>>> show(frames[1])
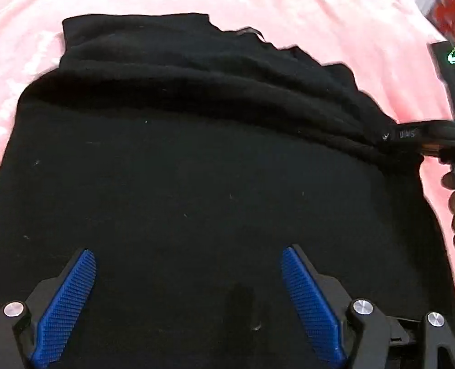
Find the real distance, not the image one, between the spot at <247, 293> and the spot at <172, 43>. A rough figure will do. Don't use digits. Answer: nine inches
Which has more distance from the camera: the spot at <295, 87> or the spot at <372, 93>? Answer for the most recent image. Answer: the spot at <372, 93>
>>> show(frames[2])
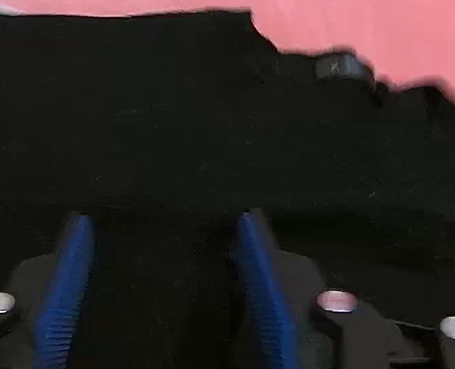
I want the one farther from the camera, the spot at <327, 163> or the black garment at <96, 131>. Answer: the spot at <327, 163>
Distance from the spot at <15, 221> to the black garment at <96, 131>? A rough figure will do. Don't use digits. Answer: two inches
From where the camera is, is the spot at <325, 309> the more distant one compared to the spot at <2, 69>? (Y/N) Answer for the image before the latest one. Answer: N
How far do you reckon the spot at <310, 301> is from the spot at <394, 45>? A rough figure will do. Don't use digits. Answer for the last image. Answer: eleven inches
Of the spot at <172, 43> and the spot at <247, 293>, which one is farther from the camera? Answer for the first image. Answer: the spot at <172, 43>
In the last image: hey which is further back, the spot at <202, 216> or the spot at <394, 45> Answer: the spot at <394, 45>
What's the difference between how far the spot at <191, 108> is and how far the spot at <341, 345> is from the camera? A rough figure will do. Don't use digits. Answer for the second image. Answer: four inches
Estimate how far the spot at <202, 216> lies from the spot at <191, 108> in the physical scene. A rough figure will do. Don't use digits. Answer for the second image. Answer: two inches
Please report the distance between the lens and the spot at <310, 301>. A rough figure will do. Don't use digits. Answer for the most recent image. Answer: three inches
